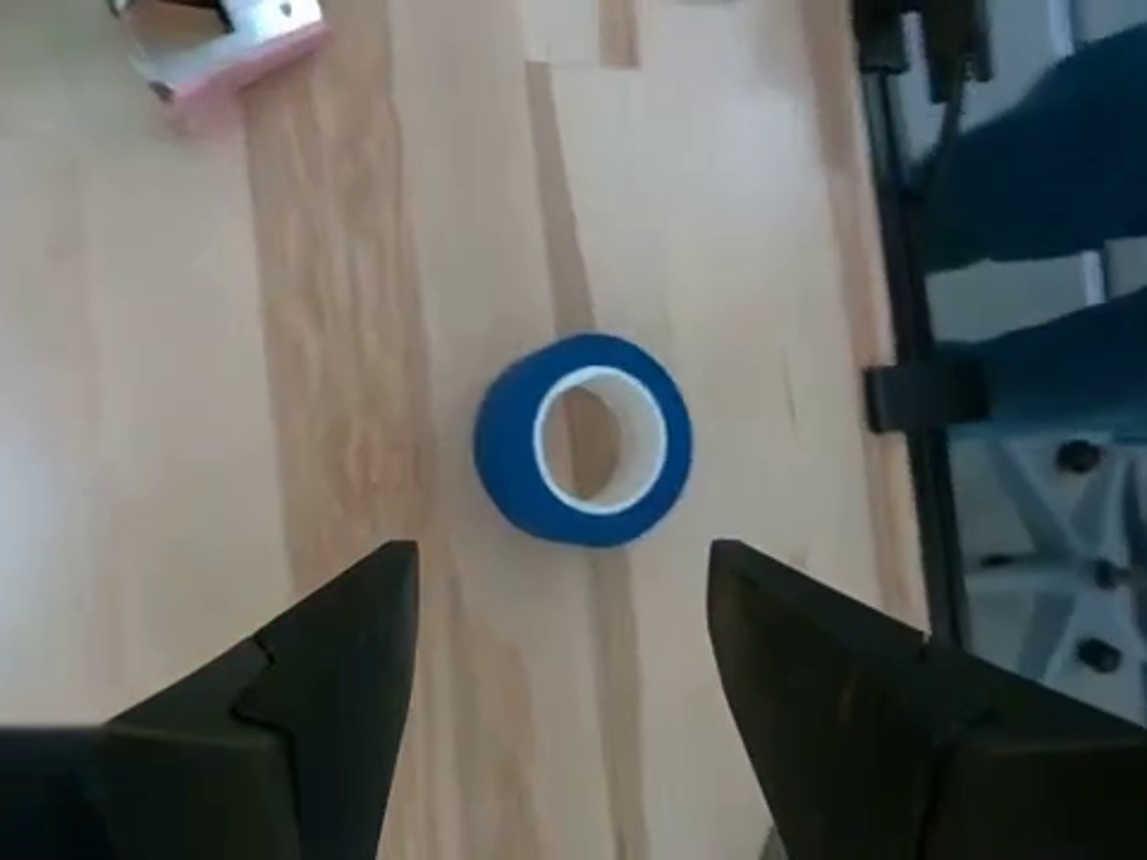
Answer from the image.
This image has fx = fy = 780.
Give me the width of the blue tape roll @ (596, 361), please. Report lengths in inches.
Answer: I'd estimate 2.6 inches.
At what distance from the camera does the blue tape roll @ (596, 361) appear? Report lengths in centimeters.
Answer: The blue tape roll @ (596, 361) sits about 22.6 centimeters away.
